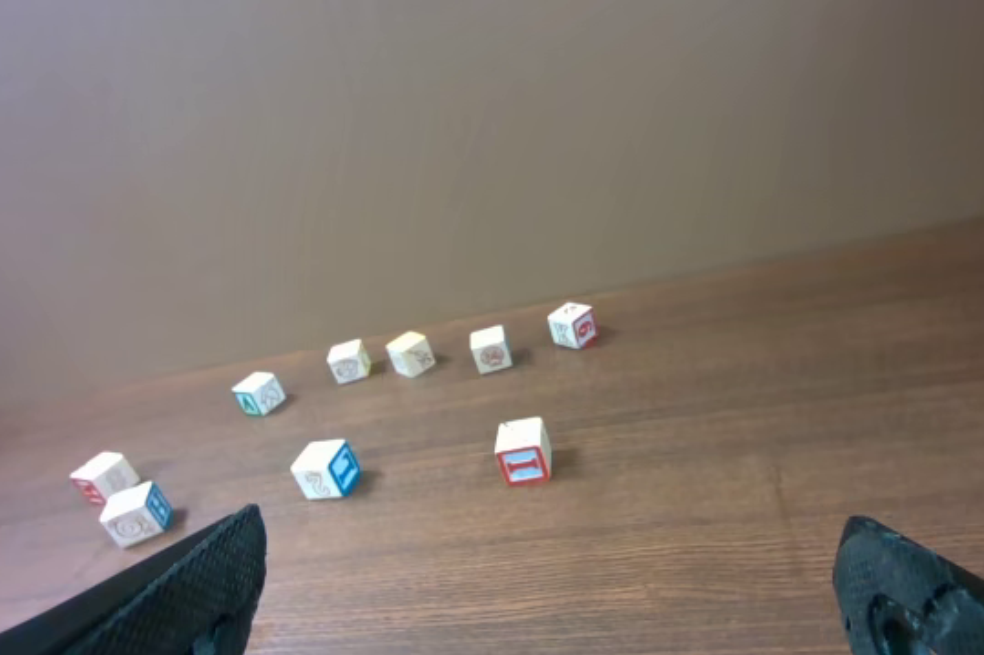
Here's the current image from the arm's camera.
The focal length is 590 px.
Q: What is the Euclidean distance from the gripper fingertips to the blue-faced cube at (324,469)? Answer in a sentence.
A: It's 35.5 centimeters.
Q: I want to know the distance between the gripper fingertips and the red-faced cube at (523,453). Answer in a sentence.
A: Distance is 28.7 centimeters.
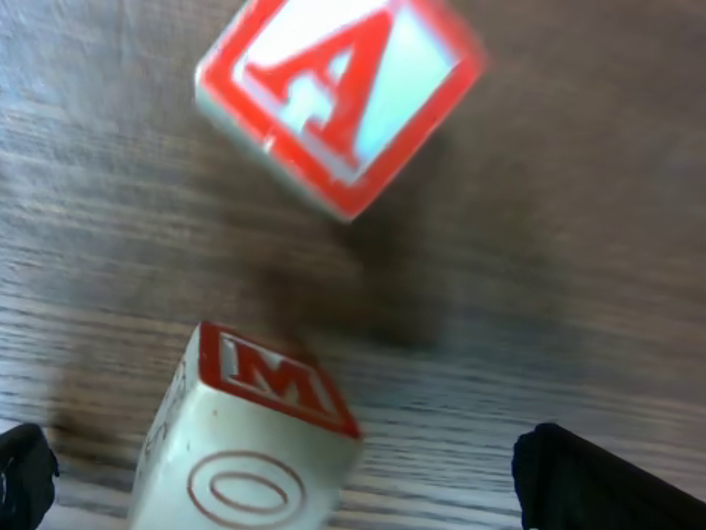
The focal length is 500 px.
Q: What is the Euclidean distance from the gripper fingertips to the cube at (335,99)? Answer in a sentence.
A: It's 6.4 centimeters.
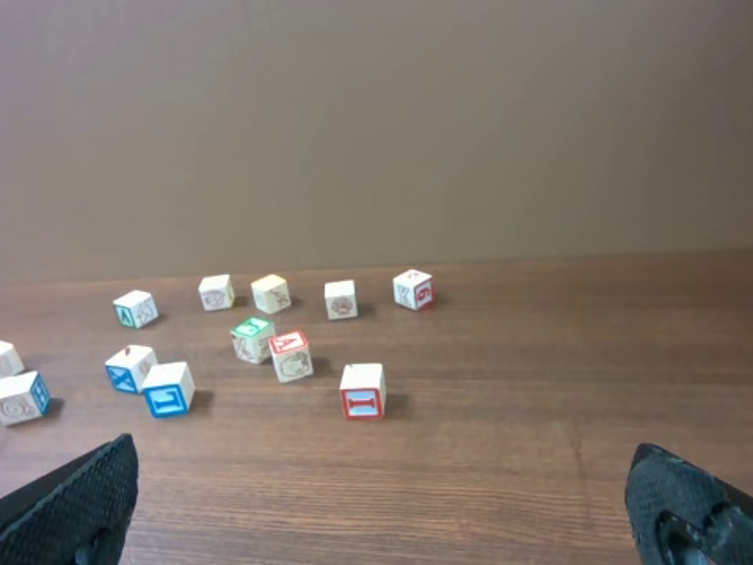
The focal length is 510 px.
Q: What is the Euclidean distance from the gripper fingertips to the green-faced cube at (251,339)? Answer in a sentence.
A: It's 38.3 centimeters.
